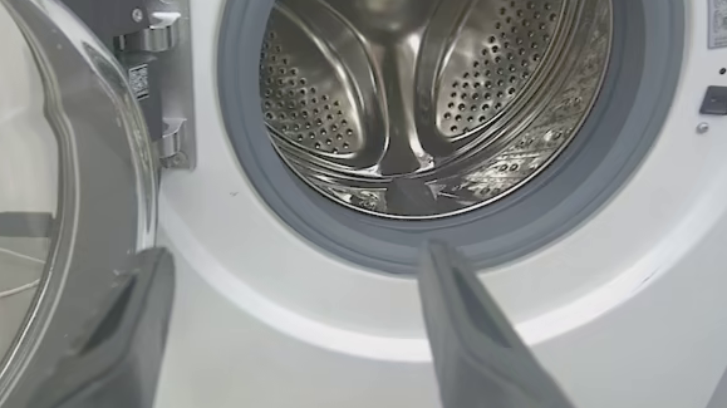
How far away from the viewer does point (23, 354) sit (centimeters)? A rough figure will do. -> about 32 cm
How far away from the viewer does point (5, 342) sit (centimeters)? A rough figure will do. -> about 31 cm
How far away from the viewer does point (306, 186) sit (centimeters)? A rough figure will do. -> about 52 cm
